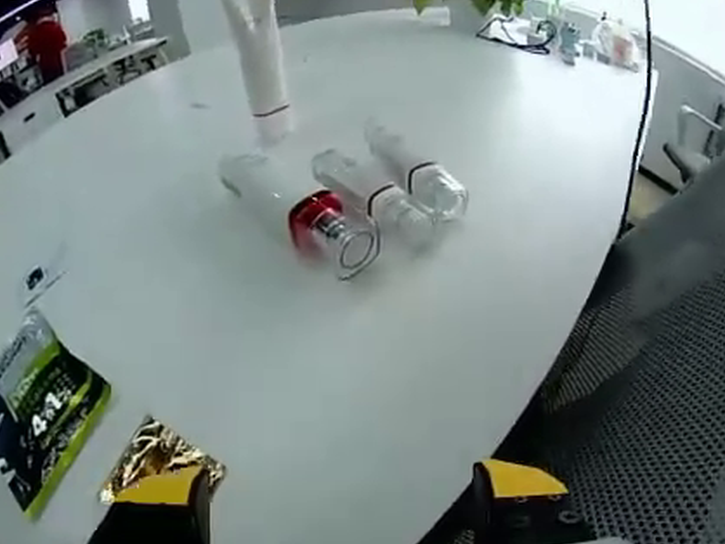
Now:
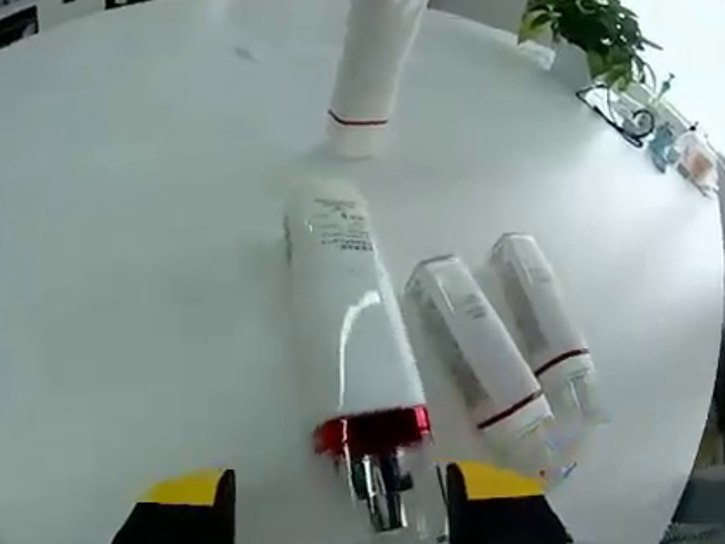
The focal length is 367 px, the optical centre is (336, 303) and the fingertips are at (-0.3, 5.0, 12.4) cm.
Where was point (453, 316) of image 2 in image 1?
[335, 171]
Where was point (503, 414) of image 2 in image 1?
[372, 197]
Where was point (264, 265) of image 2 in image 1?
[231, 209]
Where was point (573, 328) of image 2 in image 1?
[421, 156]
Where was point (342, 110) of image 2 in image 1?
[256, 109]
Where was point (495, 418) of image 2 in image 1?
[370, 202]
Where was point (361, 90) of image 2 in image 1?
[263, 92]
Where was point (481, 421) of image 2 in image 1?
[367, 210]
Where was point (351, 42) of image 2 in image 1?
[246, 67]
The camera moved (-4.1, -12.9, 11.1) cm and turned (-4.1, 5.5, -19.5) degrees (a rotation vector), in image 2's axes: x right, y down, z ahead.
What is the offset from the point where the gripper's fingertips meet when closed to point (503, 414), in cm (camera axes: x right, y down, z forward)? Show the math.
In image 1: (372, 197)
Lens distortion: too large to triangulate
Depth ≈ 13.6 cm
Right of the camera ≈ 6.9 cm
Down from the camera ≈ 4.6 cm
Offset = (right, down, depth) - fingertips = (6.9, 4.6, 13.6) - (-0.3, 5.0, 12.4) = (7.2, -0.4, 1.2) cm
Between the fingers? no
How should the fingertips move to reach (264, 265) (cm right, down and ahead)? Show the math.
In image 1: (231, 209)
Lens distortion: too large to triangulate
Depth ≈ 18.4 cm
Right of the camera = (x - centre x) · depth / focal length = (264 - 336) · 18.4 / 367 = -3.6 cm
Down from the camera = (y - centre y) · depth / focal length = (265 - 303) · 18.4 / 367 = -1.9 cm
Offset = (right, down, depth) - fingertips = (-3.6, -1.9, 18.4) - (-0.3, 5.0, 12.4) = (-3.3, -6.9, 6.0) cm
Between the fingers? no
